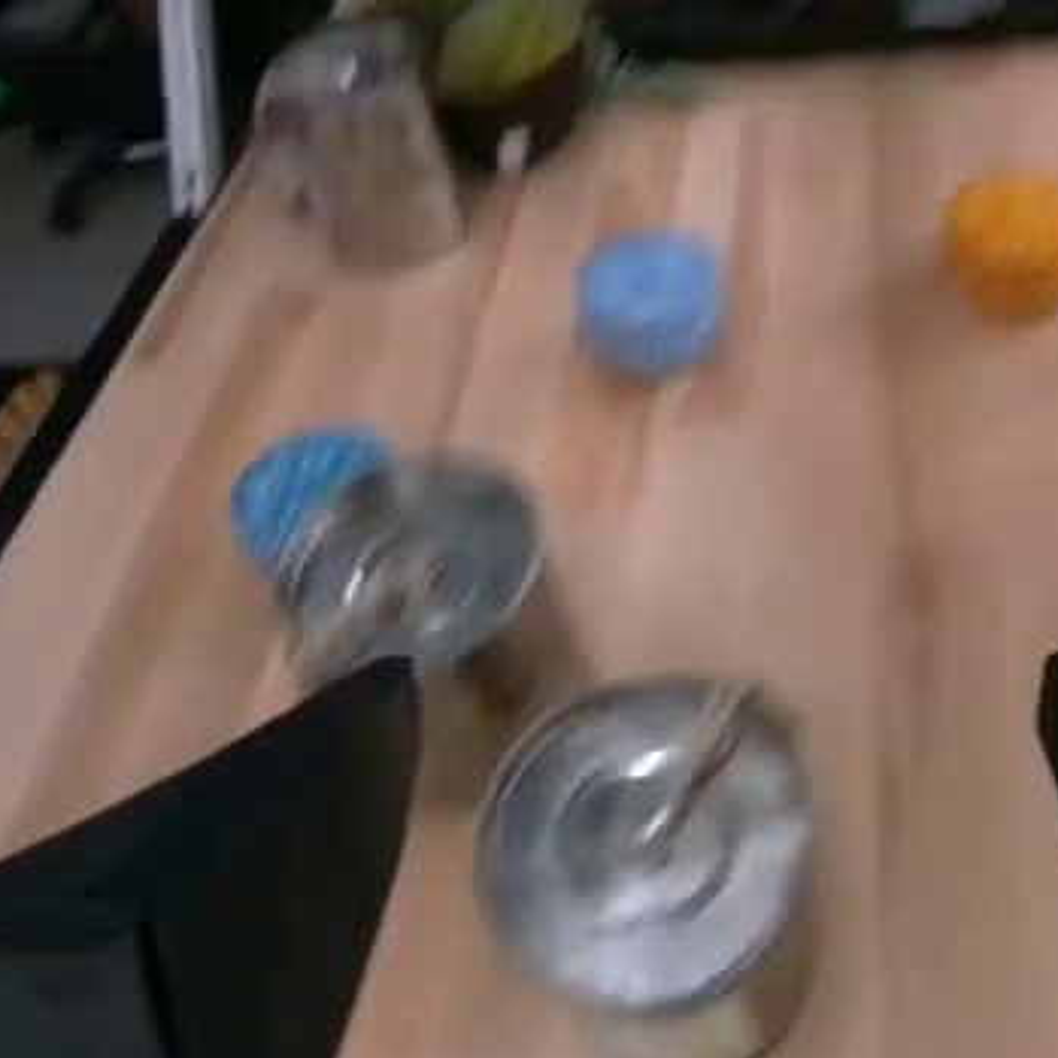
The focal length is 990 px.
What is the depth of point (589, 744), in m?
0.232
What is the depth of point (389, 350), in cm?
46.2
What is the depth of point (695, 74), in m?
0.567
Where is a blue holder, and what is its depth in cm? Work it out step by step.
Position in the image: (650, 274)
Endpoints: (577, 304), (723, 304)
Span in pixels = 723 − 577 = 146 px
True span ≈ 6.0 cm
Depth = focal length × true span ÷ span in pixels = 990 × 6.0 ÷ 146 = 40.7 cm
